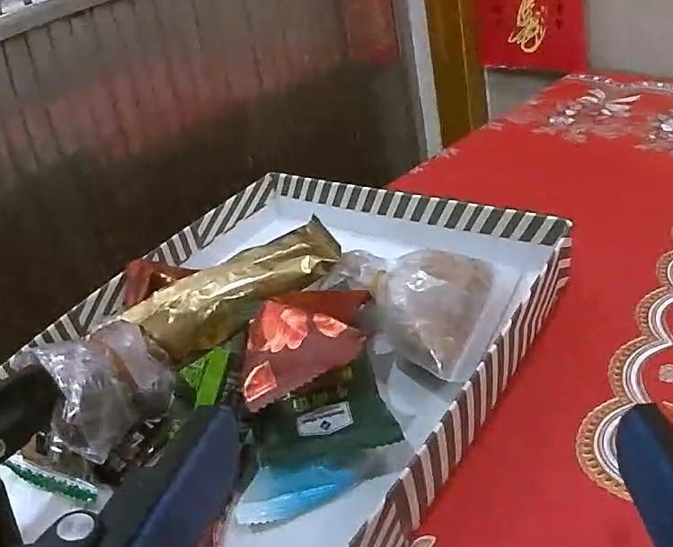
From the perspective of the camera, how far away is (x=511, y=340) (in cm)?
22.2

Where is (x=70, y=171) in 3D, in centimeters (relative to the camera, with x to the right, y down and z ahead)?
(-24.3, -8.9, 45.5)

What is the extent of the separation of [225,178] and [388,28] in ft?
1.03

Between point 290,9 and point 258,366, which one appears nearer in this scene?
point 258,366

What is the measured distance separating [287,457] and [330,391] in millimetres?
30

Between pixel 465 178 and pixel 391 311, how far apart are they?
0.22 meters

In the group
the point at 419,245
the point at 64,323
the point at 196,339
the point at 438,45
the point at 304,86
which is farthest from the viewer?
the point at 438,45

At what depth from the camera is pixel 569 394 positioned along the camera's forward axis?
0.23m

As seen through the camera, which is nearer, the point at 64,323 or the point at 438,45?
the point at 64,323

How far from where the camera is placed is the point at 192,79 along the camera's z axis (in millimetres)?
519

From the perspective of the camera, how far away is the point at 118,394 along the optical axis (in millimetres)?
221

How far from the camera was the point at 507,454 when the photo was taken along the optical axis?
20.8 centimetres

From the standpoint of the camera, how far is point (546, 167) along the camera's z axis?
1.358 ft

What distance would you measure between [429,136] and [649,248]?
20.70 inches

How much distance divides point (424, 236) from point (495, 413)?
135 millimetres

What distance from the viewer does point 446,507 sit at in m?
0.20

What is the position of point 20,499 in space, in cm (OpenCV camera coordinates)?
(-15.4, 10.6, 21.7)

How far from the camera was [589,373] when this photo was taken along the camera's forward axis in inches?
9.15

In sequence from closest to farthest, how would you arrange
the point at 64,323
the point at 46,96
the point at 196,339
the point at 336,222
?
the point at 196,339 → the point at 64,323 → the point at 336,222 → the point at 46,96

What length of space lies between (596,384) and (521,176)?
0.737 feet

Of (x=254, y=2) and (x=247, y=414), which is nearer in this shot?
(x=247, y=414)

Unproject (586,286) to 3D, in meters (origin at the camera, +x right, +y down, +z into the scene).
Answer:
(0.137, 0.008, 0.283)

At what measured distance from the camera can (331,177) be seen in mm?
697
